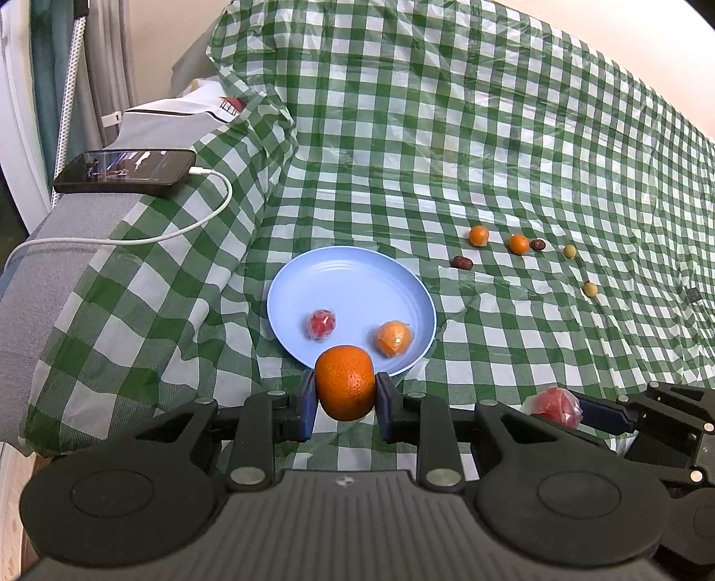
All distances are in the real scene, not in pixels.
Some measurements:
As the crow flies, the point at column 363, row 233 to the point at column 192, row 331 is 329 mm.
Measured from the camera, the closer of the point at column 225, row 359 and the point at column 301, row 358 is the point at column 225, row 359.
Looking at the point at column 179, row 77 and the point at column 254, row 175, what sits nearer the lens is the point at column 254, row 175.
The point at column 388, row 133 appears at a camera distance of 598 mm.
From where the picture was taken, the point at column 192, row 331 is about 247 mm away.
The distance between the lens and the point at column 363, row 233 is 511 mm.
